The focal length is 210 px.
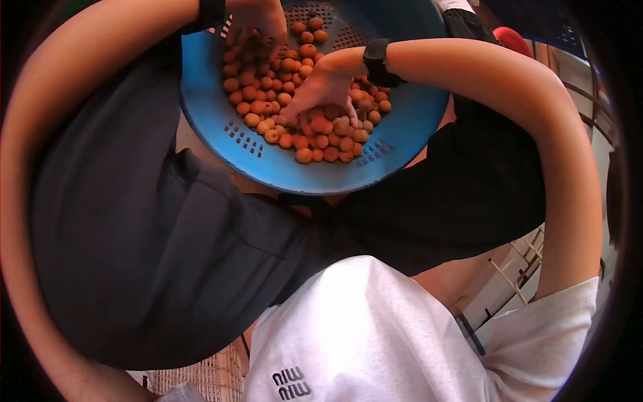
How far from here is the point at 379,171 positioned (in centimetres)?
28.9

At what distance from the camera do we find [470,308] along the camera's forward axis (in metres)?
1.543

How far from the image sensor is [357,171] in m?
0.299

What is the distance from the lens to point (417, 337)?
0.115m

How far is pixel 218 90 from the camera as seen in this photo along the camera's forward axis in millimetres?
236

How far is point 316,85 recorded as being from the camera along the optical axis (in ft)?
0.686

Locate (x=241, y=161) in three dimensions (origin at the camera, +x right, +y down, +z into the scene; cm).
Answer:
(-8.2, -4.6, 24.2)

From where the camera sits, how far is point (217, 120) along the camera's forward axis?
0.232 metres

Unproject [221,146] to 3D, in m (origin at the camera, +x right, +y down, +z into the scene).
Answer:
(-0.104, -0.063, 0.227)

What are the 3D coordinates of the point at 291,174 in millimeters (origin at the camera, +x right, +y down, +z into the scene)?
(-23, -35, 286)

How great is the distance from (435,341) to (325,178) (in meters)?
0.247

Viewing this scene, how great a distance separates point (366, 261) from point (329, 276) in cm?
4.7

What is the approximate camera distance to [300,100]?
0.236 m

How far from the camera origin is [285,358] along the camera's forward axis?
4.41 inches

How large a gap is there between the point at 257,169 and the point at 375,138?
0.200 meters
